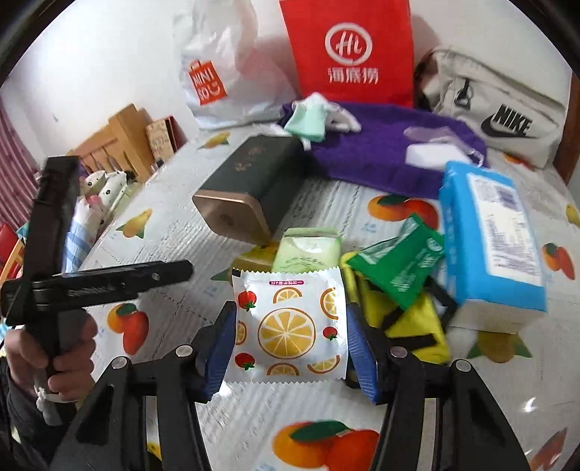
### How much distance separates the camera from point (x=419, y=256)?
approx. 17.3 cm

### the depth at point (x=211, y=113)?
approx. 44.5 cm

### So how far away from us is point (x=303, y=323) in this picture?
approx. 10.5 cm

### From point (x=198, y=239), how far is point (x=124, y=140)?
approx. 82.7 cm

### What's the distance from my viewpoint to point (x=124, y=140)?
approx. 70.9 cm

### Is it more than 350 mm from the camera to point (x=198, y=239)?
no

